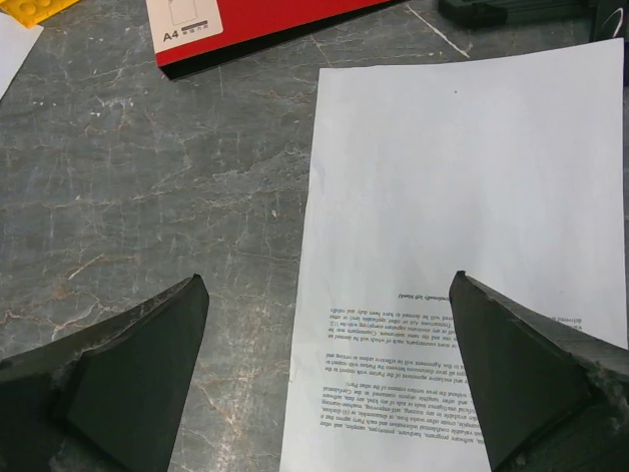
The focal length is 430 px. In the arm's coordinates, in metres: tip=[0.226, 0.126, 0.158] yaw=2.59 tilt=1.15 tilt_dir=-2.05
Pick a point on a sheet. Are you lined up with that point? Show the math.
Sheet: pixel (468, 159)
Going straight down, the gripper lands at: (367, 317)
Gap right in the picture ≈ 0.074 m
Gap up in the picture ≈ 0.108 m
Picture right, in the arm's axes = (cos(yaw), sin(yaw)) = (cos(2.59), sin(2.59)) = (-0.852, 0.524)
Picture up, in the arm's axes = (-sin(yaw), cos(yaw)) = (-0.524, -0.852)
Move = gap right · picture right + gap up · picture up = 0.074 · (-0.852, 0.524) + 0.108 · (-0.524, -0.852) = (-0.120, -0.053) m
Goal = tip + move = (0.226, 0.126) + (-0.120, -0.053) = (0.106, 0.073) m
Distance to move = √((-0.120)² + (-0.053)²) = 0.131 m
Lined up (within 0.02 m)? 0.131 ≥ 0.02, so no
